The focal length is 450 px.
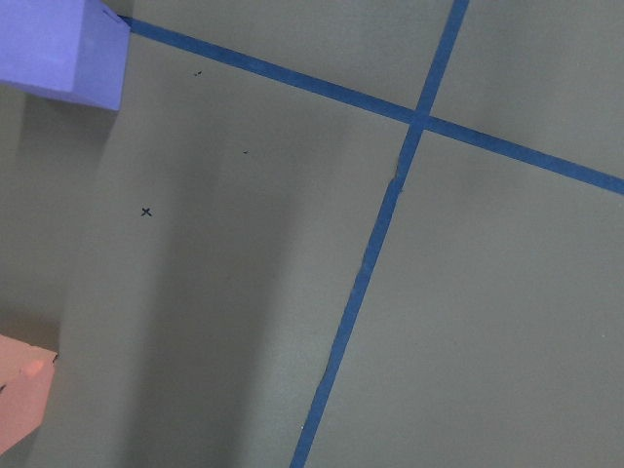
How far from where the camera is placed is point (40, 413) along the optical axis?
0.342m

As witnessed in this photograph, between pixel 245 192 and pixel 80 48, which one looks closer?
pixel 80 48

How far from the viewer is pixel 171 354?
34.0cm

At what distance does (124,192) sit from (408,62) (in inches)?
8.83

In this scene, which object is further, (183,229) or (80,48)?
(183,229)

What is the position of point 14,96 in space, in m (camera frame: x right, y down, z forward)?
(-0.217, -0.099, 0.326)

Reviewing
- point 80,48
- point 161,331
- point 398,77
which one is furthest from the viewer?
point 161,331

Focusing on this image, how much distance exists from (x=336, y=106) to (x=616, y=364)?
0.278m

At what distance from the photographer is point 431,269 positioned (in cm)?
32.8

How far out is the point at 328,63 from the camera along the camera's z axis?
1.041 ft

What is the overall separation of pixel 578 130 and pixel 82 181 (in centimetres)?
35.8

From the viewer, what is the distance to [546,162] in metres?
0.318

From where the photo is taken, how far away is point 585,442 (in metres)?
0.335

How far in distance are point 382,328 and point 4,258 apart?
28.8cm

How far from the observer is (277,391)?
340 millimetres

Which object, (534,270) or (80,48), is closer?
(80,48)

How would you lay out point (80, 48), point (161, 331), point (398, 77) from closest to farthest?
point (80, 48) < point (398, 77) < point (161, 331)

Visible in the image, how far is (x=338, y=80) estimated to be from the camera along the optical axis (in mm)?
318

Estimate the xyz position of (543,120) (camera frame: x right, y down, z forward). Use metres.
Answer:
(0.163, -0.079, 0.316)

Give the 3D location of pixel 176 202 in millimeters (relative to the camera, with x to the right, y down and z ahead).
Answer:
(-99, -22, 329)

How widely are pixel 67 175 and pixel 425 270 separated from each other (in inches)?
10.69

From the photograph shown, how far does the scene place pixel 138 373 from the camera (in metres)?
0.342

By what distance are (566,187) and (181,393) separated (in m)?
0.321
